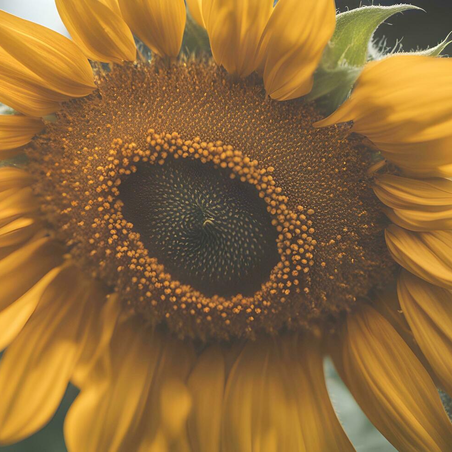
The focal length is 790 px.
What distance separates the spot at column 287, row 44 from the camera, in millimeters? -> ~214 millimeters.
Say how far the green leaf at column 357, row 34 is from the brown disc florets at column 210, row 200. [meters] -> ~0.064 meters.
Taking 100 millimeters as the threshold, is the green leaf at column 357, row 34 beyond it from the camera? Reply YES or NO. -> YES.
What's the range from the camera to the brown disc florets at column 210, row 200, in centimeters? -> ~23.9 centimeters.
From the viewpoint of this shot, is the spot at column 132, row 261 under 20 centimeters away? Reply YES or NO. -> NO.
